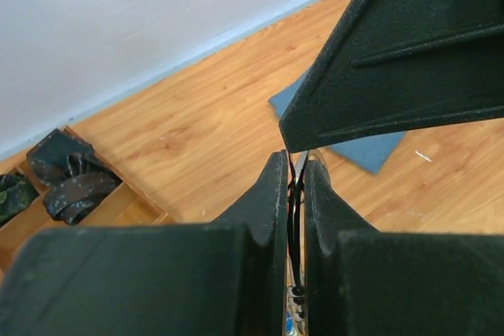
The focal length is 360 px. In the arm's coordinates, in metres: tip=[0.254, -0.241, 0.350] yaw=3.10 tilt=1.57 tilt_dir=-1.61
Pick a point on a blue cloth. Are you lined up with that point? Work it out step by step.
Blue cloth: at (370, 151)
Where the gripper would land if lowered vertically: (332, 328)
Error right in the picture ≈ 0.063 m
Error up in the picture ≈ 0.220 m
Picture right, in the arm's axes = (cos(yaw), sin(yaw)) = (cos(3.10), sin(3.10)) = (-0.999, 0.042)
Picture up, in the arm's axes = (-sin(yaw), cos(yaw)) = (-0.042, -0.999)
Move = error right · picture right + error up · picture up = 0.063 · (-0.999, 0.042) + 0.220 · (-0.042, -0.999) = (-0.072, -0.217) m
Target = tip + move = (0.254, -0.241) + (-0.072, -0.217) = (0.182, -0.458) m
Distance to move = √((-0.072)² + (-0.217)²) = 0.229 m
Lined up (within 0.02 m)? 0.229 ≥ 0.02, so no
